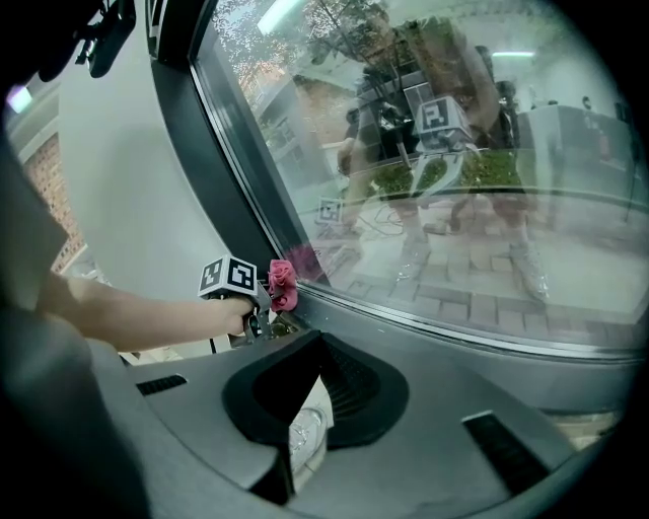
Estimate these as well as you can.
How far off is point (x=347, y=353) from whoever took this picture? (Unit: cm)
7.5 centimetres
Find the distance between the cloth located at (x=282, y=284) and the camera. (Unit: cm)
36.0 centimetres
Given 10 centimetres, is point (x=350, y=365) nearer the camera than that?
yep
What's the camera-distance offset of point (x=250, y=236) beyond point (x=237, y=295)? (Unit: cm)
11.6 centimetres
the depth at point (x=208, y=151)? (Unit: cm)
25.0 centimetres
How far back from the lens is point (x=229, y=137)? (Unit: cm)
26.7 centimetres
